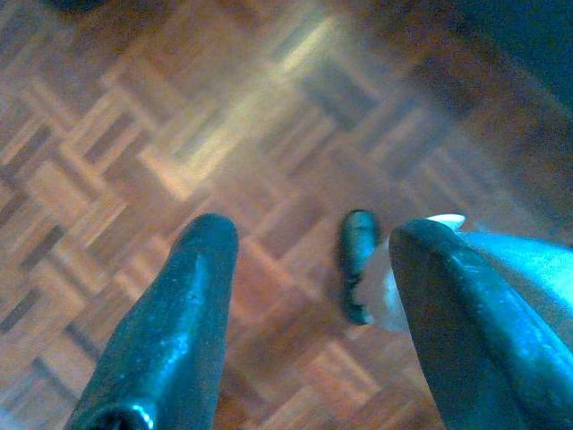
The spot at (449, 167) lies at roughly 638 mm from the camera.
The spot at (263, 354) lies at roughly 680 mm from the camera.
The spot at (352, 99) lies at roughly 640 mm from the camera.
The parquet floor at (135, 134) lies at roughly 675 mm from the camera.
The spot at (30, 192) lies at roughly 703 mm from the camera.
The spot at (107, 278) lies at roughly 700 mm from the camera.
